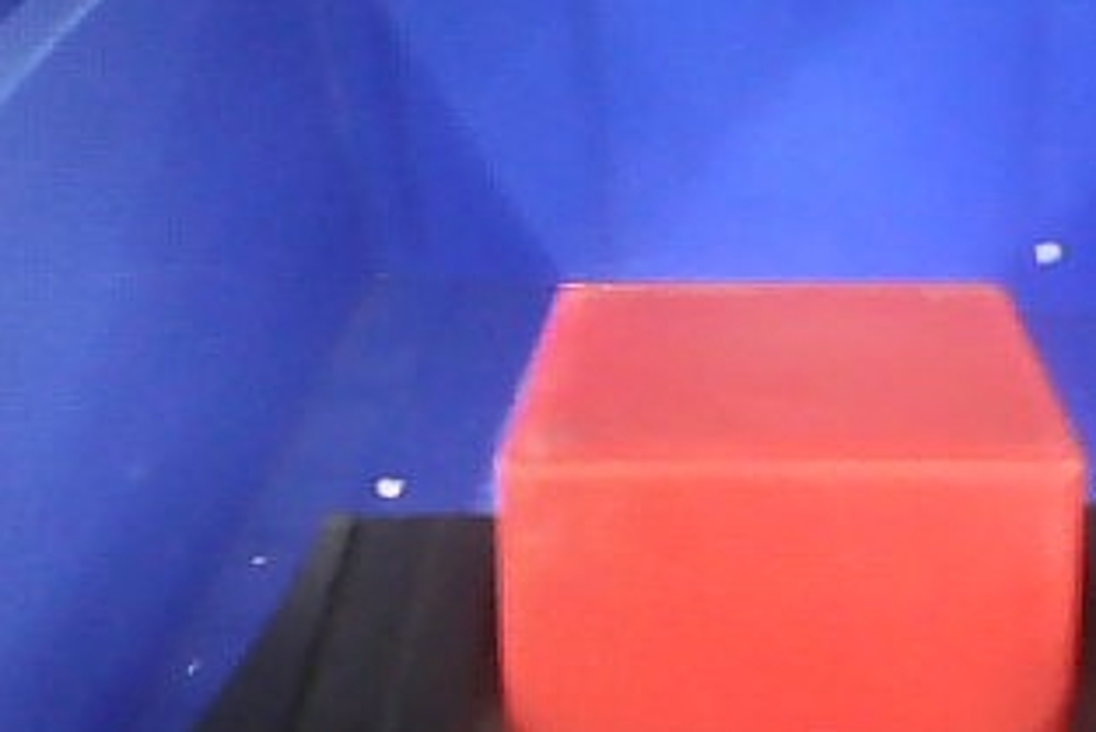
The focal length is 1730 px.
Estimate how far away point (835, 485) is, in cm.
10.2
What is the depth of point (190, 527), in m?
0.468
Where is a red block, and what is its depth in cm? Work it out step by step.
Location: (793, 506)
Opposite edges: (502, 625), (1076, 625)
Apparent span = 1076 − 502 = 574 px
Actual span ≈ 3.4 cm
Depth = focal length × actual span ÷ apparent span = 1730 × 3.4 ÷ 574 = 10.2 cm
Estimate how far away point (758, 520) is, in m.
0.103
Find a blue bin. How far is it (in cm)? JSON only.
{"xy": [194, 278], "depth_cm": 46.9}
